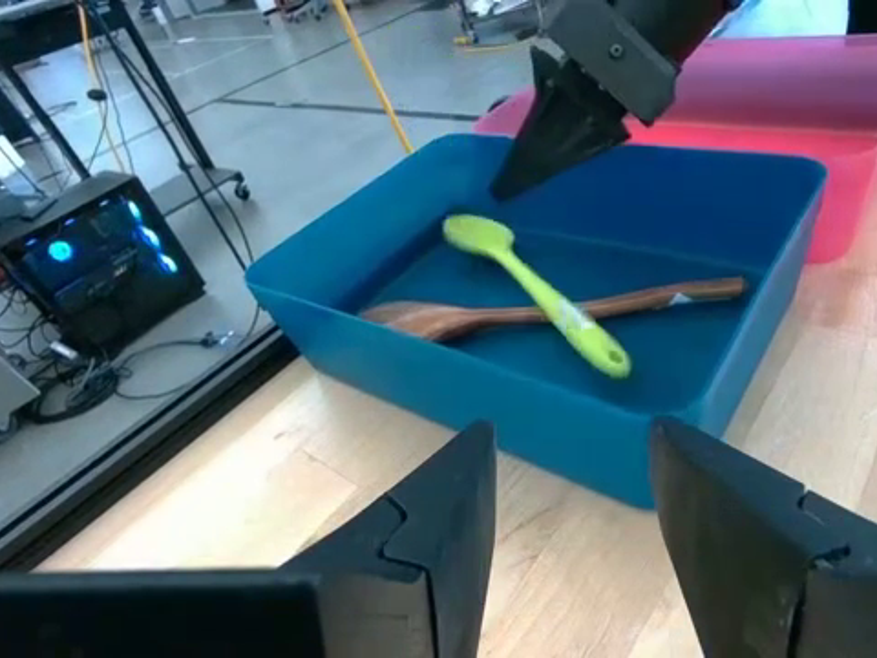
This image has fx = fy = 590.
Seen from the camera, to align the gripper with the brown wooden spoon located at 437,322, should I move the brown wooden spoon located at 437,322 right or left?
right
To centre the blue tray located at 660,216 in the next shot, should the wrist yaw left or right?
right
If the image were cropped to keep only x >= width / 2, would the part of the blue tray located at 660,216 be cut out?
no
